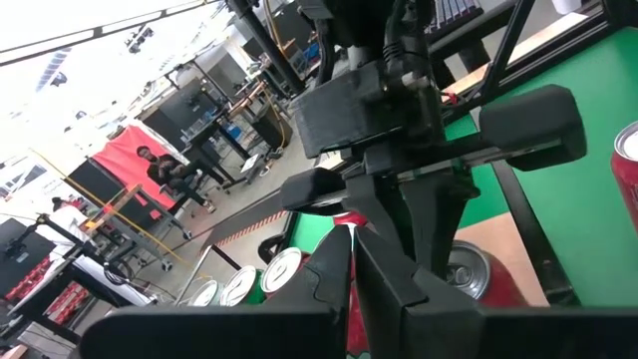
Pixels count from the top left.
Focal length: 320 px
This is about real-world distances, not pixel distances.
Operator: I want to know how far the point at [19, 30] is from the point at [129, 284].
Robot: Approximately 8.2 ft.
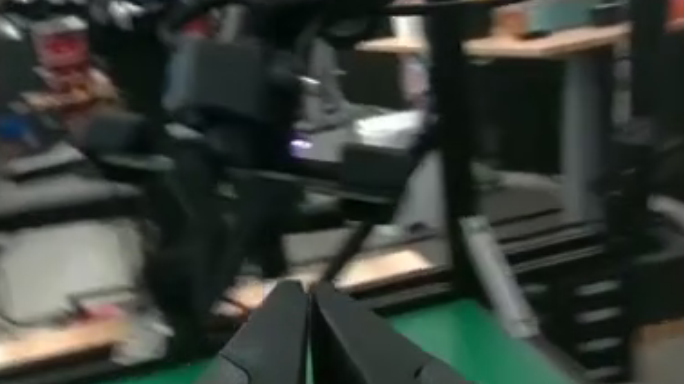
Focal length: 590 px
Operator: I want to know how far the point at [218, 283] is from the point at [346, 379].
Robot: Approximately 0.8 ft.
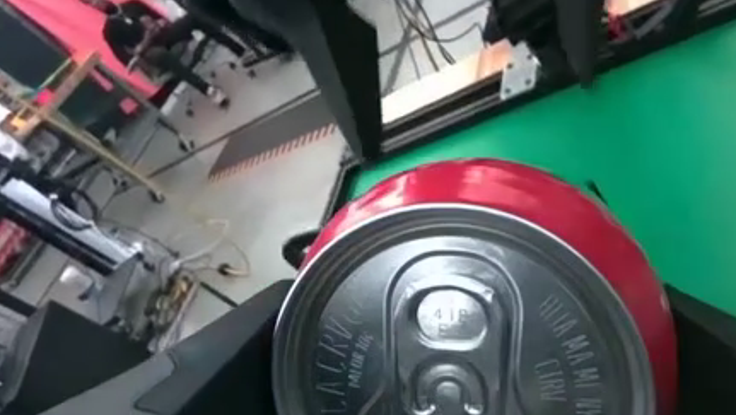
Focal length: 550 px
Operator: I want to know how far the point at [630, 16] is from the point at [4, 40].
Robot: Approximately 15.7 ft.
